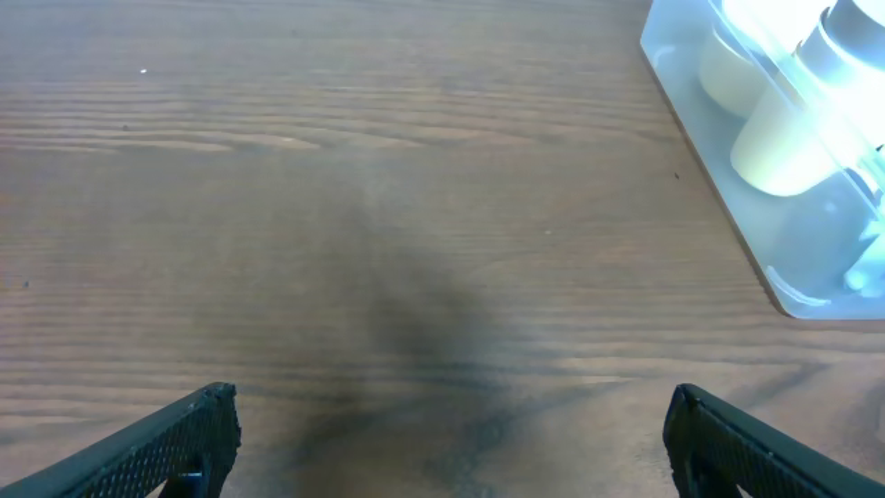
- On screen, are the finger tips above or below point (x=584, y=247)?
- below
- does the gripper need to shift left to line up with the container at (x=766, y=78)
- no
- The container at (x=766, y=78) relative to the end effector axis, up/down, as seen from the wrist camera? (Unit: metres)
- up by 0.048 m
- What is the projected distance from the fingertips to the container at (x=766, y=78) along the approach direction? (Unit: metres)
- 0.203 m
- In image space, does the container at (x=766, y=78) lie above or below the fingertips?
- above
